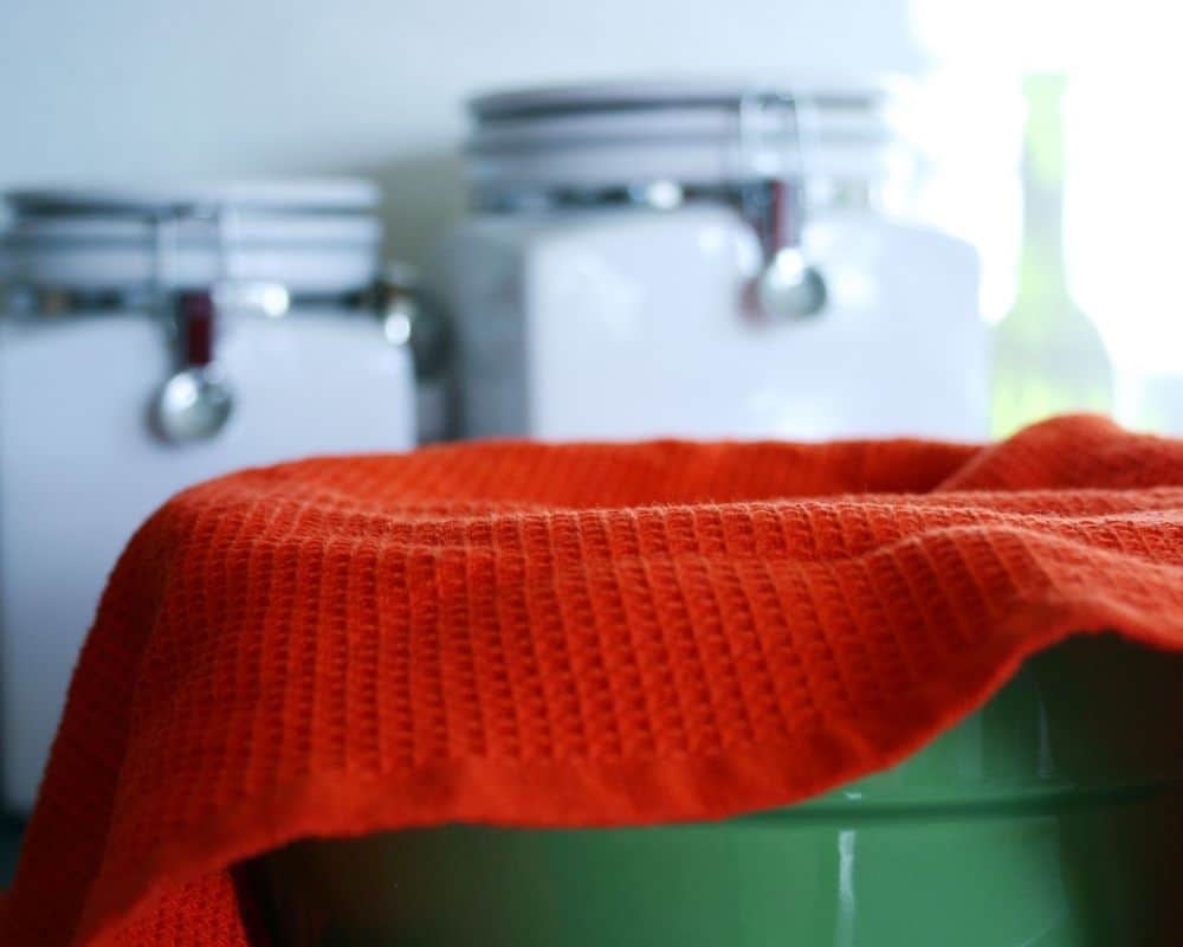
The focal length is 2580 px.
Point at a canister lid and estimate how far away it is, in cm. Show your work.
Location: (678, 130)
Edges: (469, 141), (887, 127)
Apparent size = √((887 − 469)² + (141 − 127)²) = 418 px
Actual size ≈ 11.0 cm
Depth = focal length × actual size / apparent size = 2580 × 11.0 / 418 = 67.9 cm
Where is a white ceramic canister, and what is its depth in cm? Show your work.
Location: (705, 272)
Edges: (445, 239), (975, 305)
Apparent size = √((975 − 445)² + (305 − 239)²) = 534 px
Actual size ≈ 14.1 cm
Depth = focal length × actual size / apparent size = 2580 × 14.1 / 534 = 68.1 cm
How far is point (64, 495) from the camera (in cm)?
64.5
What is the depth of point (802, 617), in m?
0.414
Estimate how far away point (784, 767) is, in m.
0.403
